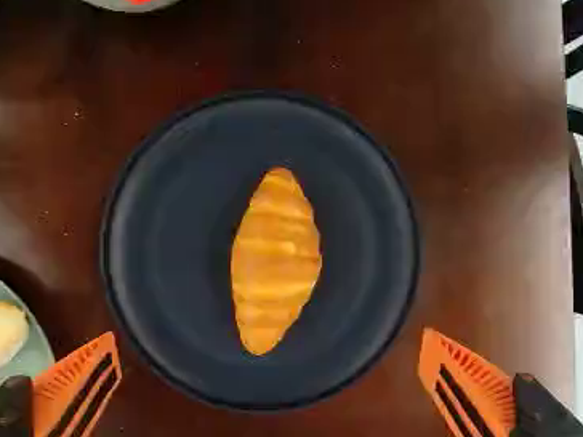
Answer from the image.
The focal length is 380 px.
Would the centre of the photo get closer to the dark round plate @ [180, 199] if the dark round plate @ [180, 199] were nudged slightly leftward?
=> no
If both were equally far from the lens, would the dark round plate @ [180, 199] block less of the view behind it than the croissant?
=> no
Claim one: the dark round plate @ [180, 199] is bigger than the croissant. Claim two: the croissant is bigger than the dark round plate @ [180, 199]. Which claim is true, claim one or claim two?
=> claim one
